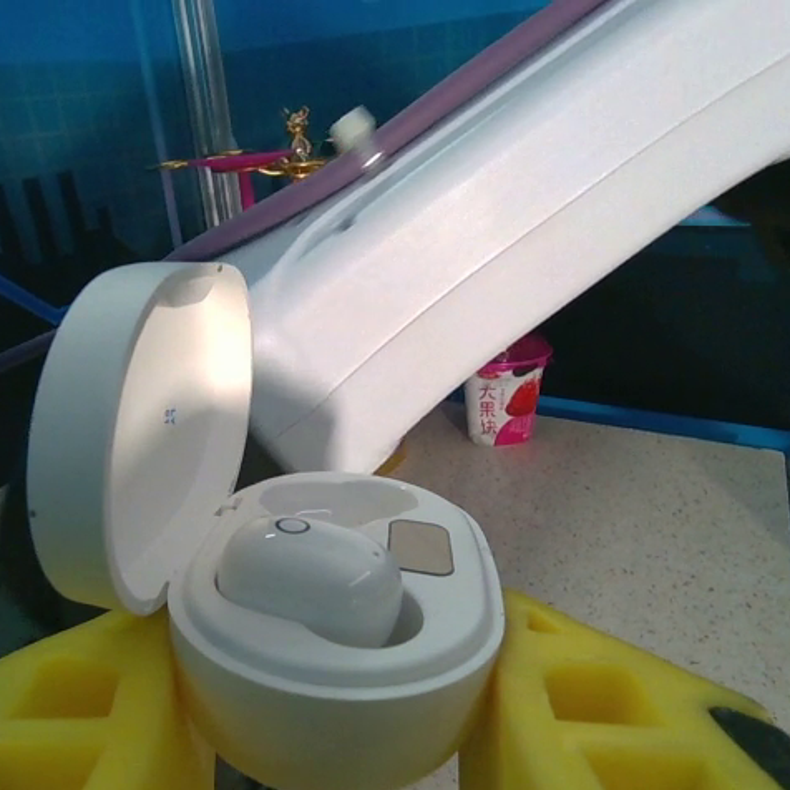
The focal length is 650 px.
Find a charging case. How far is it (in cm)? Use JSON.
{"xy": [140, 415], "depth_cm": 7.8}
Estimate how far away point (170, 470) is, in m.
0.09
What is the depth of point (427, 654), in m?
0.06
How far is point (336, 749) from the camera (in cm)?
6.1
